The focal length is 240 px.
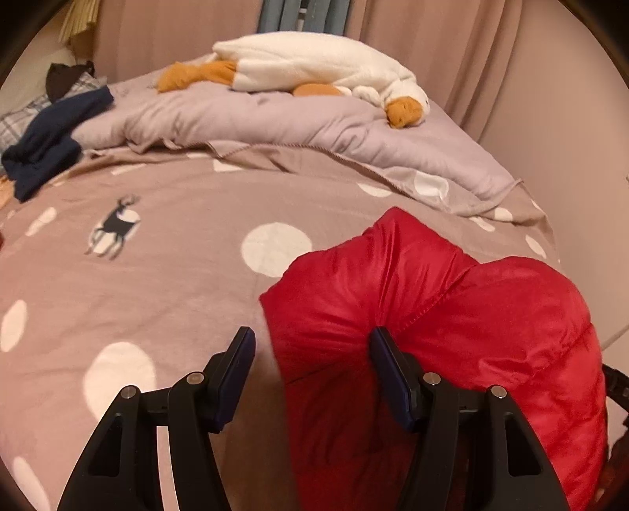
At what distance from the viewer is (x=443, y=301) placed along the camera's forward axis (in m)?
0.124

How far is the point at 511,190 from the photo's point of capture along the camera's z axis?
0.408 metres

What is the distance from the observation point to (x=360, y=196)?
310 millimetres

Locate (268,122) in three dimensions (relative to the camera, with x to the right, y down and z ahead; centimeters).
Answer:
(-6.7, -21.6, 30.1)

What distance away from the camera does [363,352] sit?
116mm

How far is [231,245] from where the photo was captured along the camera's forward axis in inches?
8.97

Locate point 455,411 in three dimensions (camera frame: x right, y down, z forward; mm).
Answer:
(42, 42, 54)

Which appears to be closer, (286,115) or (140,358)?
(140,358)

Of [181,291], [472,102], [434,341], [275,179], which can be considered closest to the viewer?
[434,341]

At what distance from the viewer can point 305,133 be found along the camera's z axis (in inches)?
12.56

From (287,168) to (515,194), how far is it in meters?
0.525

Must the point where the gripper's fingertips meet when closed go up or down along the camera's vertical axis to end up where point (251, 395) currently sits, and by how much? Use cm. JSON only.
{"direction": "down", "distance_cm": 5.1}

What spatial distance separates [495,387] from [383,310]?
0.075 m

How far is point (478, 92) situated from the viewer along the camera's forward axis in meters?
0.829

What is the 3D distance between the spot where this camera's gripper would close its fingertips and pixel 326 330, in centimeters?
0.8

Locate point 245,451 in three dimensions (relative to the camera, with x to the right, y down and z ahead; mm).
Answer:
(-45, 118, 122)

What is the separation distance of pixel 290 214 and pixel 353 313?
6.71 inches

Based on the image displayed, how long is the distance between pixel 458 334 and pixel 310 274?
93mm

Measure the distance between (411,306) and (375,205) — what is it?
0.680ft

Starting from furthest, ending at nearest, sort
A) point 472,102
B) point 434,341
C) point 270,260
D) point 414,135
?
1. point 472,102
2. point 414,135
3. point 270,260
4. point 434,341

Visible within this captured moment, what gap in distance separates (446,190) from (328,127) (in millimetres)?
226

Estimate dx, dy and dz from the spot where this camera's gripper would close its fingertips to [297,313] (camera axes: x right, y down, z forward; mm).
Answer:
(-9, -10, 8)

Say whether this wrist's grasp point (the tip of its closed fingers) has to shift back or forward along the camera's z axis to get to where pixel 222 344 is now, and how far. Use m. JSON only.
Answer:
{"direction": "forward", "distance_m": 0.036}

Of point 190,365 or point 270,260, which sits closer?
point 190,365

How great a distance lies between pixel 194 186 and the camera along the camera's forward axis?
0.891 ft

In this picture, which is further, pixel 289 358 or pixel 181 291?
pixel 181 291

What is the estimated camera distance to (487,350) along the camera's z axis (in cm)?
9.3
